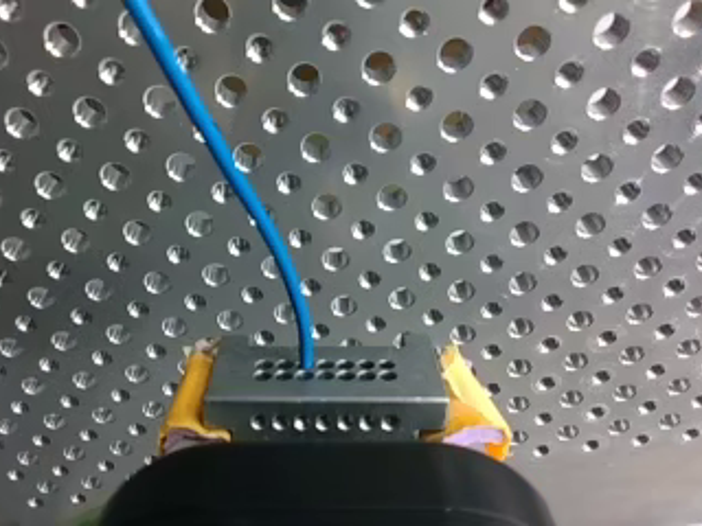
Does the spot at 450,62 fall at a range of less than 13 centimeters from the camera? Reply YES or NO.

NO

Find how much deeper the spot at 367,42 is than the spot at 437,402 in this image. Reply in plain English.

6.5 centimeters, approximately.

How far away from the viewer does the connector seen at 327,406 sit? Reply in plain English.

That's 11.0 centimeters.

